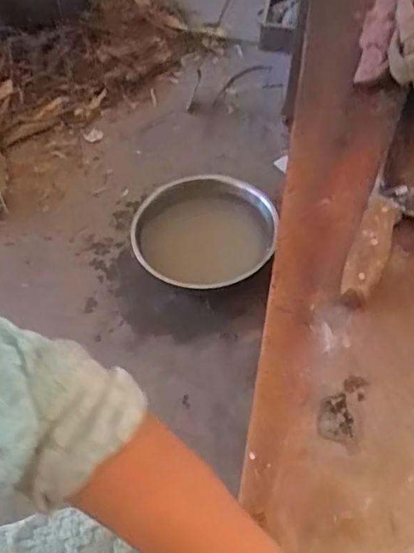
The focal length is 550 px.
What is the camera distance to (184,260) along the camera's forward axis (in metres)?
1.183

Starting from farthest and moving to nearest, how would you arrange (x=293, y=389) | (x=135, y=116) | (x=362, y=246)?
(x=135, y=116)
(x=362, y=246)
(x=293, y=389)

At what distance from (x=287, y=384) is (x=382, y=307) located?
0.352 feet

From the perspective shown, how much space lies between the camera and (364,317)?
1.553ft

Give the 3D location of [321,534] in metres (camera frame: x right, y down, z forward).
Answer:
(0.081, 0.182, 0.368)

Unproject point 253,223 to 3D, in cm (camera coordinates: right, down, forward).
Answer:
(9.4, -9.8, 118.0)

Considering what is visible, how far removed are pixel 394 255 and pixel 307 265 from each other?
75mm

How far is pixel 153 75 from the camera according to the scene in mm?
1483

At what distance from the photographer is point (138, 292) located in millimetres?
1209

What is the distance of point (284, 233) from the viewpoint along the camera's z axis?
560mm

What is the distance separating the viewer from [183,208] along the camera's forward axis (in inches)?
48.67

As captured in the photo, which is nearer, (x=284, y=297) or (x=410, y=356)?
(x=410, y=356)

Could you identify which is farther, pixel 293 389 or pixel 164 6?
pixel 164 6

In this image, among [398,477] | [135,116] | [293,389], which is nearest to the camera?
[398,477]

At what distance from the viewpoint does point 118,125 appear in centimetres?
145.0

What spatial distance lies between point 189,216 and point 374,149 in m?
0.669

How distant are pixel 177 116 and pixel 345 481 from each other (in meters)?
1.181

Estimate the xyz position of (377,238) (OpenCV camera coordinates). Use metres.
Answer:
(0.148, -0.028, 0.502)

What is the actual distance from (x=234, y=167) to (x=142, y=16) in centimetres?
42.9

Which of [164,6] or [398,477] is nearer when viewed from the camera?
[398,477]

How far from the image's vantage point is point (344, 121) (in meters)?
0.625

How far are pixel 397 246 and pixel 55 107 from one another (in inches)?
45.28

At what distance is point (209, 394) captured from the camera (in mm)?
1101
